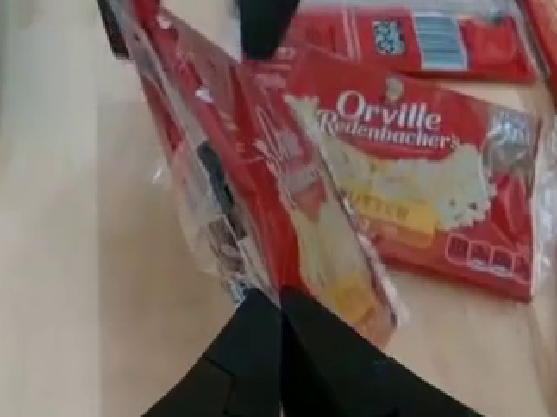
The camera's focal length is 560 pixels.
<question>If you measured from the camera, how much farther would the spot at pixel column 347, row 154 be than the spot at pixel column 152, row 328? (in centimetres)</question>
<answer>4.7 centimeters</answer>
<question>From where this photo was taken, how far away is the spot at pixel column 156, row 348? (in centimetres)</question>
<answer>22.1 centimeters</answer>
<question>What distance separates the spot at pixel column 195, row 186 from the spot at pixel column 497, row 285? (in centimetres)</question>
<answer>18.8 centimeters</answer>
